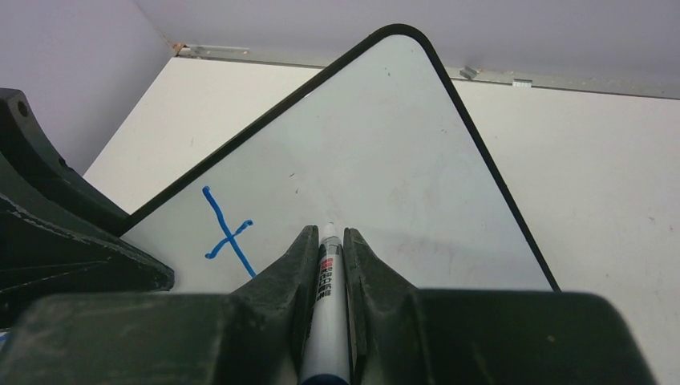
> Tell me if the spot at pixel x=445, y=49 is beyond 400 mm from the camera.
Yes.
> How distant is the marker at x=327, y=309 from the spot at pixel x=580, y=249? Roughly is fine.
~374 mm.
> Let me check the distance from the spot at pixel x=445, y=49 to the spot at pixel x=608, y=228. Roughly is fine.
~323 mm.
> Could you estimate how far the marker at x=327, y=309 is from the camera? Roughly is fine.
~89 mm.
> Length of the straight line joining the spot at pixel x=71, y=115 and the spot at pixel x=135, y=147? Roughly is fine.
~134 mm.
